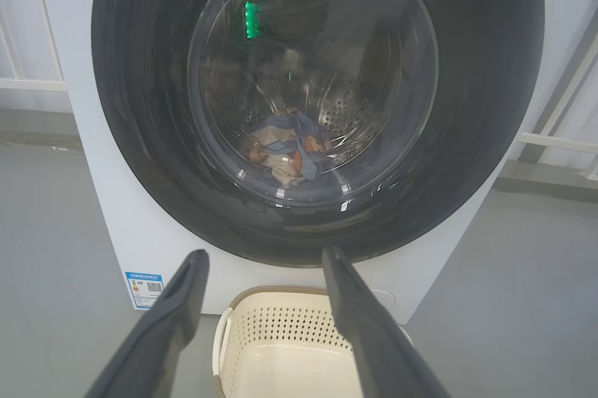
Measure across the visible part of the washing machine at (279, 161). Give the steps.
Real span ≈ 52.3 cm
Edges: (88, 161), (502, 161)
Span in pixels = 502 − 88 = 414 px
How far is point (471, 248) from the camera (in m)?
0.848
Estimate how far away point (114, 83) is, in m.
0.296
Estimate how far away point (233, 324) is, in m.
0.463
